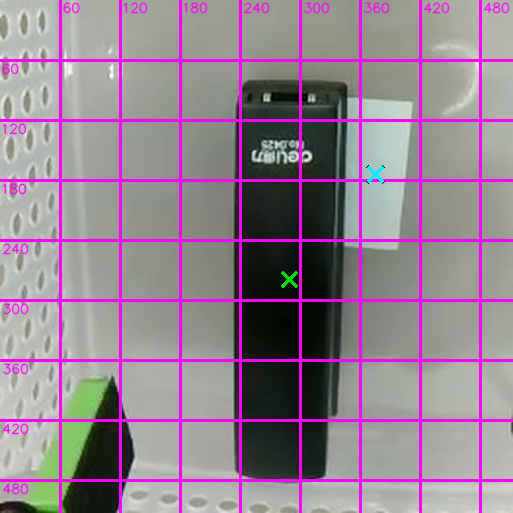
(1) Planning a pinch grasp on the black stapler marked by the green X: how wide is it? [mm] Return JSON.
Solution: {"answer_mm": 30}
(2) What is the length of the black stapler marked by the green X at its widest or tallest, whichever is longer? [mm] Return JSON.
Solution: {"answer_mm": 119}
